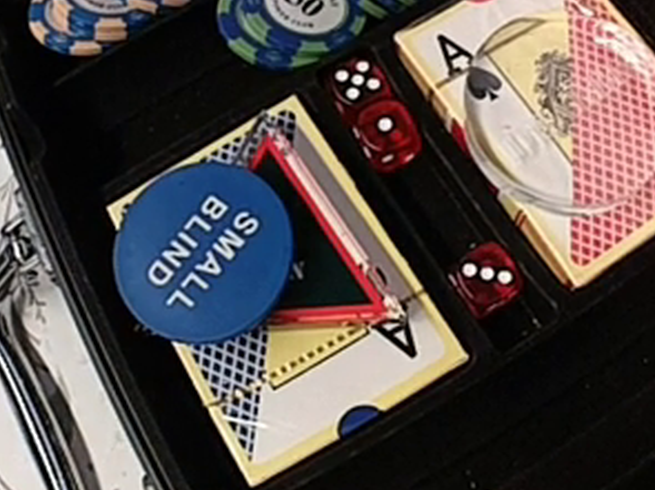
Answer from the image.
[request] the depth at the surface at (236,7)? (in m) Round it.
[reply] 0.22 metres
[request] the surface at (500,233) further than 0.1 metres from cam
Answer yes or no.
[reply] yes
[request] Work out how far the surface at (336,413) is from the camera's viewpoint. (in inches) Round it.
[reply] 7 inches
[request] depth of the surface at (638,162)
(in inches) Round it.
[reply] 8 inches
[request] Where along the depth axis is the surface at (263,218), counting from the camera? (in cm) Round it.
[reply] 19 centimetres
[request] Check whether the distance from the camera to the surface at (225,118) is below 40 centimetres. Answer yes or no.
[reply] yes
